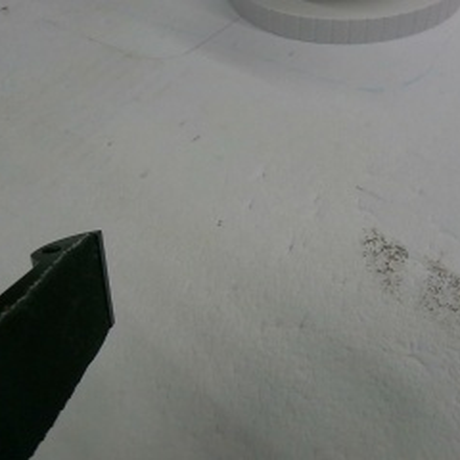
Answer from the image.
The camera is 13.9 centimetres above the table.
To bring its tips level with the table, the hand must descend 4.4 centimetres.
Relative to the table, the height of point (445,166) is 0.0 centimetres.
